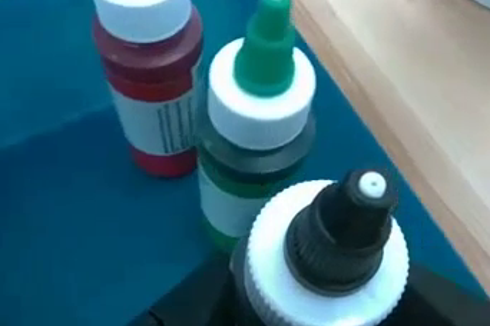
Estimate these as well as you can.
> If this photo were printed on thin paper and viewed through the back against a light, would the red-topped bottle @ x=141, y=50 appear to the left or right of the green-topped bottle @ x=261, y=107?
Right
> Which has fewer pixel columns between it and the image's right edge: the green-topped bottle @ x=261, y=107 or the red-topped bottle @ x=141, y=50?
The green-topped bottle
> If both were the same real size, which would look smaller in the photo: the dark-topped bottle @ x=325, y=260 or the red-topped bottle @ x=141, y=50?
The red-topped bottle
